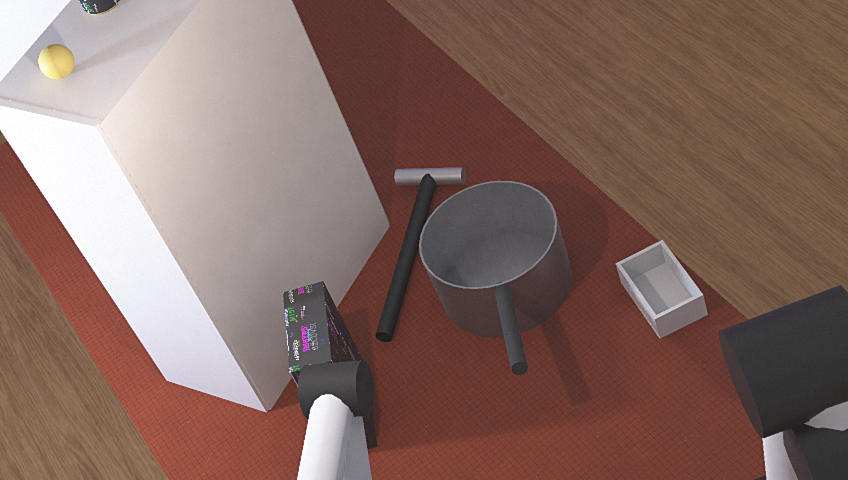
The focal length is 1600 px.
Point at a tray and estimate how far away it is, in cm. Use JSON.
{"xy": [661, 289], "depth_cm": 224.3}
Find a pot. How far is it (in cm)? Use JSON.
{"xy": [492, 253], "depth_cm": 237.4}
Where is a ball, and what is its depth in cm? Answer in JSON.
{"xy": [56, 61], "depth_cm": 192.6}
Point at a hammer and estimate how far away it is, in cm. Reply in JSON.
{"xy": [412, 236], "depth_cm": 241.3}
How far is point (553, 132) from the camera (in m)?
3.82
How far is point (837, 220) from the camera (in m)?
3.41
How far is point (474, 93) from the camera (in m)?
2.62
